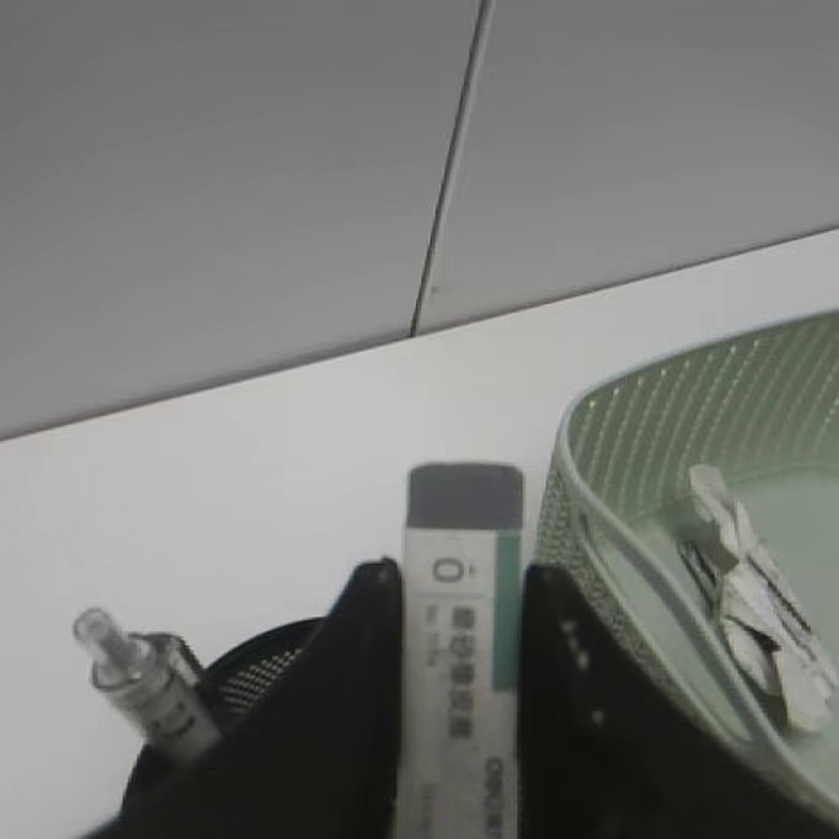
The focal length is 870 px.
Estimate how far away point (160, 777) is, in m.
0.159
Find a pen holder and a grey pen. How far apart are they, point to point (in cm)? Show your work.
Pen holder: pixel (249, 671), depth ~ 17.9 cm
Grey pen: pixel (143, 676), depth ~ 14.5 cm
Offset across the image ~ 1.4 cm
Depth offset = 17.9 - 14.5 = 3.4 cm
Total distance = sqrt(offset across the image**2 + depth offset**2) = sqrt(1.4**2 + 3.4**2) = 3.7 cm
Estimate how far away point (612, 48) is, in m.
0.347
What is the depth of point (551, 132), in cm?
36.3
